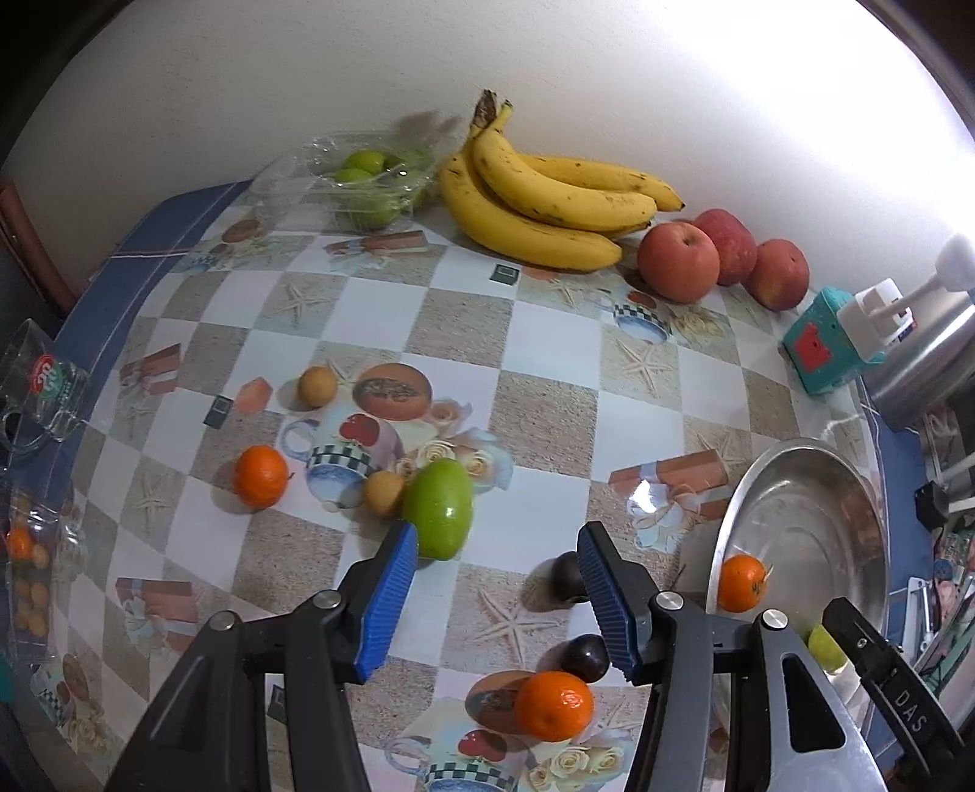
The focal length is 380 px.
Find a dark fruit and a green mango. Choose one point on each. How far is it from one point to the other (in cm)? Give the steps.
Dark fruit: pixel (584, 655), depth: about 16.0 cm
Green mango: pixel (438, 499), depth: about 17.6 cm
Gap across the image: about 10.8 cm
Depth gap = 17.6 - 16.0 = 1.6 cm
Straight-line distance = sqrt(gap across the image^2 + depth gap^2) = sqrt(10.8^2 + 1.6^2) = 10.9 cm
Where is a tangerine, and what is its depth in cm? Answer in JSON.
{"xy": [743, 573], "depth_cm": 17.2}
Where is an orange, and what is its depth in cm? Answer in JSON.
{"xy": [553, 705], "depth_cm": 13.8}
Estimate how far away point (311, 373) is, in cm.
21.1
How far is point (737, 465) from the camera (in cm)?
23.1
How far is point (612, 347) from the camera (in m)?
0.257
